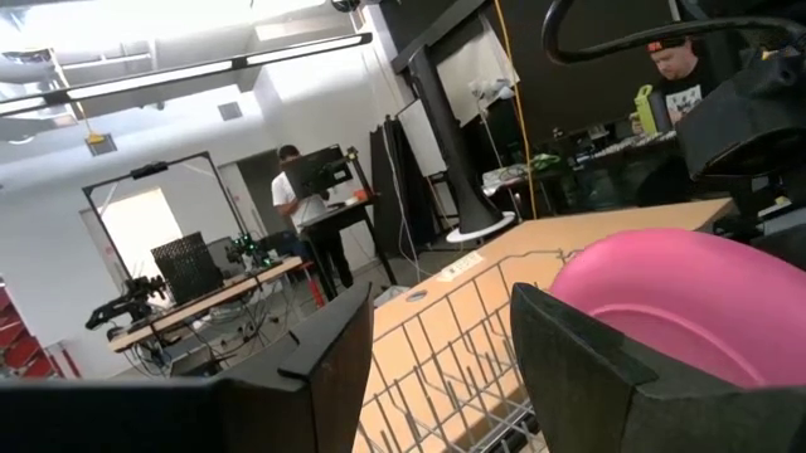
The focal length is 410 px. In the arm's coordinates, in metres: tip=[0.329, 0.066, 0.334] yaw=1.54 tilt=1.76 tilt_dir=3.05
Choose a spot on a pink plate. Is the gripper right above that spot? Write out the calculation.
Pink plate: pixel (680, 302)
Going straight down, the gripper lands: below the picture
Gap right in the picture ≈ 0.107 m
Gap up in the picture ≈ 0.087 m
Picture right, in the arm's axes = (cos(yaw), sin(yaw)) = (cos(1.54), sin(1.54)) = (0.031, 1.000)
Picture up, in the arm's axes = (-sin(yaw), cos(yaw)) = (-1.000, 0.031)
Move = gap right × picture right + gap up × picture up = 0.107 × (0.031, 1.000) + 0.087 × (-1.000, 0.031) = (-0.084, 0.110) m
New position = tip + move = (0.329, 0.066) + (-0.084, 0.110) = (0.245, 0.176) m
Length of the move = √((-0.084)² + 0.110²) = 0.138 m
Lined up (within 0.02 m)? 0.138 ≥ 0.02, so no
